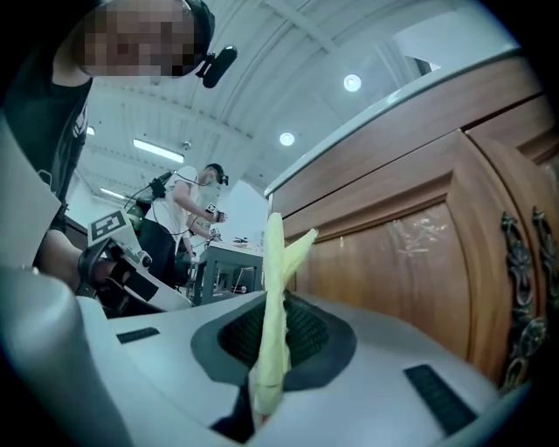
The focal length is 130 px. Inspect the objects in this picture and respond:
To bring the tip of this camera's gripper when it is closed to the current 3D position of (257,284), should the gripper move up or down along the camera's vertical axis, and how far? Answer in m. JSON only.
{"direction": "down", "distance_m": 0.358}

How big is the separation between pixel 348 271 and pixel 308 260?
51mm

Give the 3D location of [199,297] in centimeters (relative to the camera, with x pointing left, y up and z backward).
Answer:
(83.2, -75.8, -116.2)

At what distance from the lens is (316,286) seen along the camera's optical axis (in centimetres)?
13.2

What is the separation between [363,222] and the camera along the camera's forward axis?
107mm

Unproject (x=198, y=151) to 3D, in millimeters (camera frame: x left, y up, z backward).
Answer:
(1718, 1574, -2358)

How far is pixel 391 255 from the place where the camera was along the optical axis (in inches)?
3.25

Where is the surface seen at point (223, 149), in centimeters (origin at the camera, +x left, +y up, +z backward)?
(114.6, 154.5, -237.9)

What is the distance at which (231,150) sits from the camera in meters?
2.402

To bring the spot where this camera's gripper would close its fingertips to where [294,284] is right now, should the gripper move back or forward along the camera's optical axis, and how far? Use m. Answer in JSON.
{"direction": "forward", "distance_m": 0.051}

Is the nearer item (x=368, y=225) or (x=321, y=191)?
(x=368, y=225)

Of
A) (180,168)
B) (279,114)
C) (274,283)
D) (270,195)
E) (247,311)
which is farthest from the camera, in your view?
(180,168)

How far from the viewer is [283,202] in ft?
0.729

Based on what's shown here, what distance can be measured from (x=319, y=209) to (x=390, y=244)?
85 millimetres

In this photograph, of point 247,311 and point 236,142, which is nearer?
point 247,311

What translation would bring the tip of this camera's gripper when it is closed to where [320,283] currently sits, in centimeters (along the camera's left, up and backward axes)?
(-5.0, -0.9, -2.3)

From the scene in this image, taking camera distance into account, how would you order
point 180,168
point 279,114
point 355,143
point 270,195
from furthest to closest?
point 180,168, point 279,114, point 270,195, point 355,143

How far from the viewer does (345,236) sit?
0.399 feet

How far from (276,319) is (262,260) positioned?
0.868 metres

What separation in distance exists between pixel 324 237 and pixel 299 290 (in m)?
0.070

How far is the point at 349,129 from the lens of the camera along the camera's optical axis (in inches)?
5.28

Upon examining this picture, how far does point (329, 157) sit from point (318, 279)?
0.502ft

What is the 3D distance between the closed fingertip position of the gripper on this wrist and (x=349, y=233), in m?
0.088

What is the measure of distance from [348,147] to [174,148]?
3495 mm

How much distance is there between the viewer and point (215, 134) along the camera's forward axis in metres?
2.039

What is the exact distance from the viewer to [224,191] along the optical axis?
3.358 meters

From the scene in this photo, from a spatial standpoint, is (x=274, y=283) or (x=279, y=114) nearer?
(x=274, y=283)
